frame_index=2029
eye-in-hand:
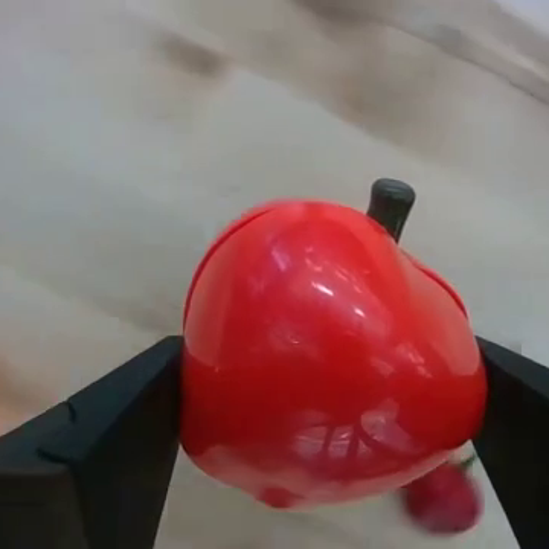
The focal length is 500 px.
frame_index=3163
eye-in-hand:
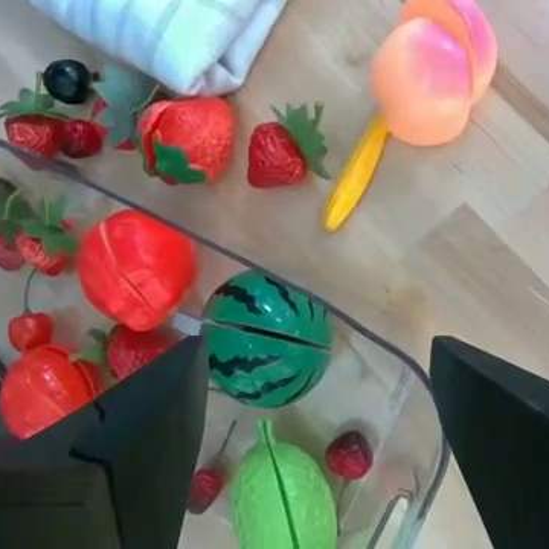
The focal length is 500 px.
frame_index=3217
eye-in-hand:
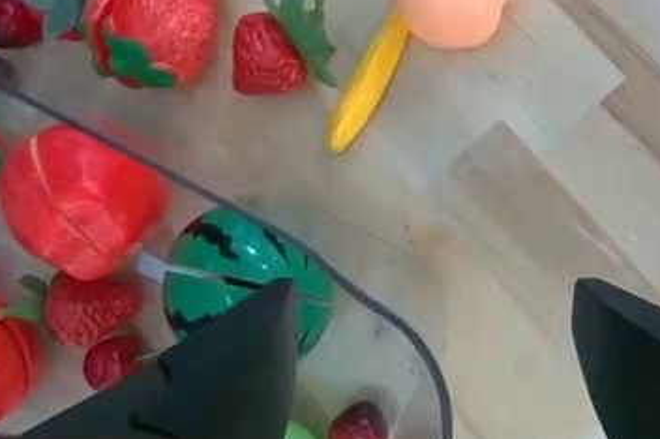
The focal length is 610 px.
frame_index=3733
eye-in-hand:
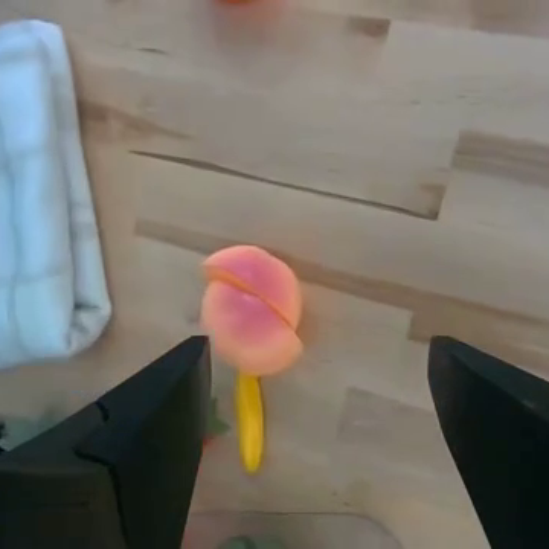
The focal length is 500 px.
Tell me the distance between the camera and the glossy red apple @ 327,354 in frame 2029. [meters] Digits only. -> 0.08
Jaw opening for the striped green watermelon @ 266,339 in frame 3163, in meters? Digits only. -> 0.06
